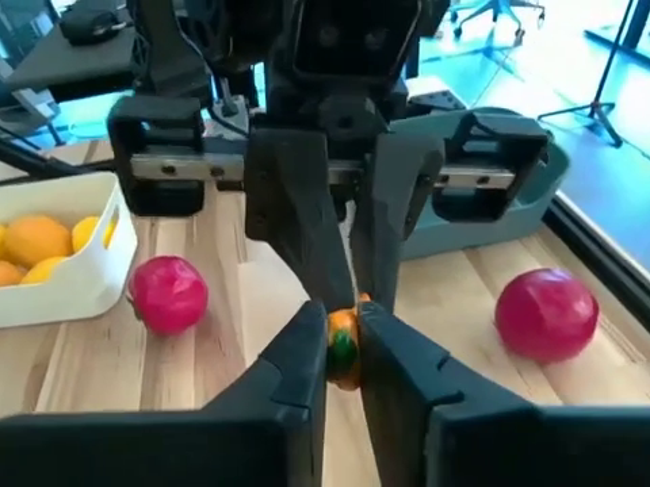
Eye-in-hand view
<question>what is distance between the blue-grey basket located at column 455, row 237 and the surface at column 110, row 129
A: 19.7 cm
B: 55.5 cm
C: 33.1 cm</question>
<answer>C</answer>
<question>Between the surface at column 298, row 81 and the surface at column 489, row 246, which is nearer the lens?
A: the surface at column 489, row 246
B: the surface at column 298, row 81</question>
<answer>B</answer>
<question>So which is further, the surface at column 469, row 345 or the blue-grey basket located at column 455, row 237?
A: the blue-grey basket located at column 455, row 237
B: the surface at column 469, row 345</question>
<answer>A</answer>
